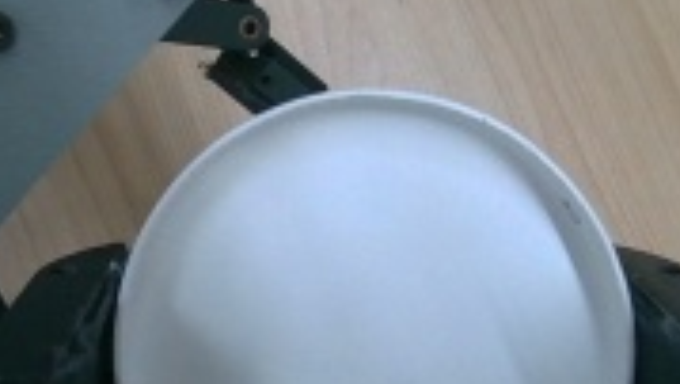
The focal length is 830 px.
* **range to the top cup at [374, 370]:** 88 millimetres
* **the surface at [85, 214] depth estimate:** 291 millimetres
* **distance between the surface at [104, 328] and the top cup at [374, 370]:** 29 millimetres
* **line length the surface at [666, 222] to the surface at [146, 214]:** 191 millimetres
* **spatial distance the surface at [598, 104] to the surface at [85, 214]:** 192 millimetres
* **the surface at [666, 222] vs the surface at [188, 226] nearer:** The surface at [188, 226]
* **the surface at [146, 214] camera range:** 294 millimetres
